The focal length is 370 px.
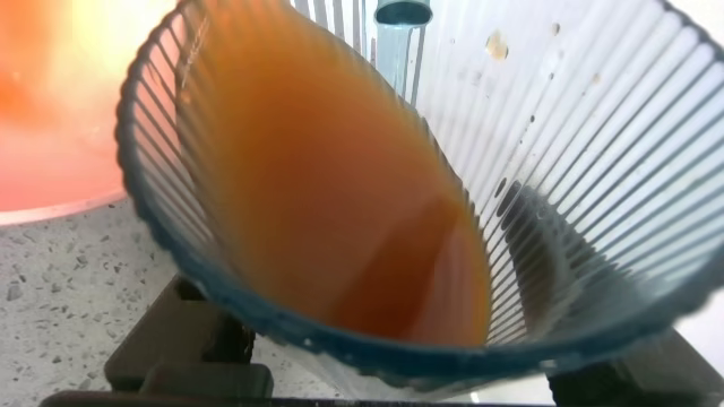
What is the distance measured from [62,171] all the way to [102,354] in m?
0.083

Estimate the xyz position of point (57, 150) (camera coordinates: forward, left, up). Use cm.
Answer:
(11.6, 9.7, 1.8)

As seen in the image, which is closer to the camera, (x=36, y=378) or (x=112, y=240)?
(x=36, y=378)

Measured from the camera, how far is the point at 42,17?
13.1 cm

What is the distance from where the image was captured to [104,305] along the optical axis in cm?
14.8

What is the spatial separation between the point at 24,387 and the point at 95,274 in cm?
4.2

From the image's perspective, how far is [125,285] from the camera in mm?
154

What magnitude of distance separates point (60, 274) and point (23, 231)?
0.064 feet

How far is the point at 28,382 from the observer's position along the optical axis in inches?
5.04

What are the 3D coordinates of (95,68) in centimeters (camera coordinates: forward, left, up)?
(13.6, 9.9, 5.2)

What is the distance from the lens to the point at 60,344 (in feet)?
0.444

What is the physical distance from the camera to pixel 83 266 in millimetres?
143

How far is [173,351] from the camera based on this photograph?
0.069 m

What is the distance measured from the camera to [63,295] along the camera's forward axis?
0.138 metres

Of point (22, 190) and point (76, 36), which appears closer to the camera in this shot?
point (22, 190)

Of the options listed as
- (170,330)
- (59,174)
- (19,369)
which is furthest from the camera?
(19,369)

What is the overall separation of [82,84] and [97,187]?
0.068m
